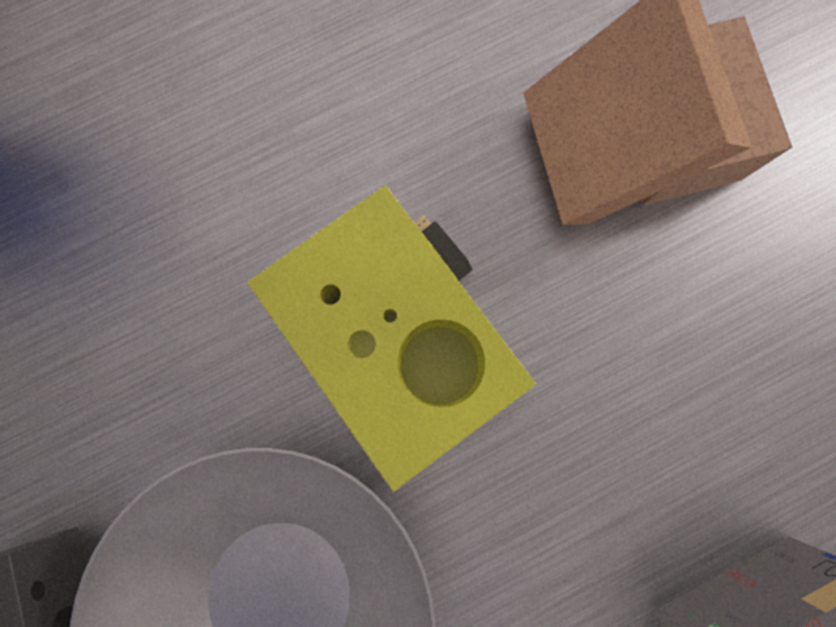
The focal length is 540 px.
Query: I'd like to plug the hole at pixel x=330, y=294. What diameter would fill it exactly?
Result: roughly 1.0 cm
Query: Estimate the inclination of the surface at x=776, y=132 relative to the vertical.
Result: roughly 90 degrees
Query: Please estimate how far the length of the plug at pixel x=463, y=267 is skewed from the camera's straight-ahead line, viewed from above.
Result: roughly 34 degrees
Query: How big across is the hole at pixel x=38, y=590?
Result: roughly 0.9 cm
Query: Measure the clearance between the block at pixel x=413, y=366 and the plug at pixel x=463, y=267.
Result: roughly 0.4 cm
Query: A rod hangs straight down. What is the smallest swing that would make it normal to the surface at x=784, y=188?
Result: roughly 0 degrees
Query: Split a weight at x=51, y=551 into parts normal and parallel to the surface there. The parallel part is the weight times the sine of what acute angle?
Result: roughly 90 degrees
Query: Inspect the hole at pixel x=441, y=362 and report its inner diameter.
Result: roughly 4.0 cm
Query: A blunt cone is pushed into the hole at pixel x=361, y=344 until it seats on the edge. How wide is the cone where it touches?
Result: roughly 1.3 cm
